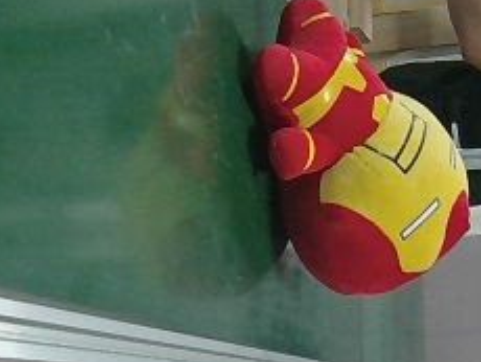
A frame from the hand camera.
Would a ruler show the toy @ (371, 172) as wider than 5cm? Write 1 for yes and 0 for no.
1

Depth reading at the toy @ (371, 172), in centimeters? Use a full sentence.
The toy @ (371, 172) appears at a camera distance of 58.4cm.

